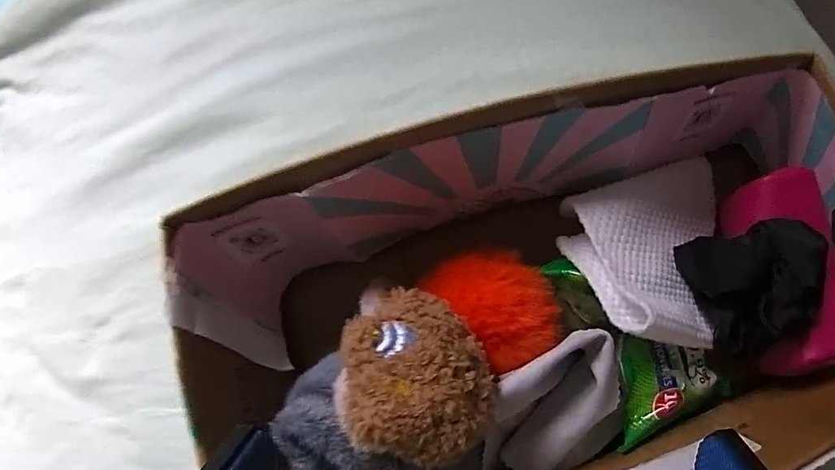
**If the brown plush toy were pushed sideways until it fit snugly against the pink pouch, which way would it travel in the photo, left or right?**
right

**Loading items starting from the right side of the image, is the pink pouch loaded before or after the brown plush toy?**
before

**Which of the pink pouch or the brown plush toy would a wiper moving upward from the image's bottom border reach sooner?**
the brown plush toy

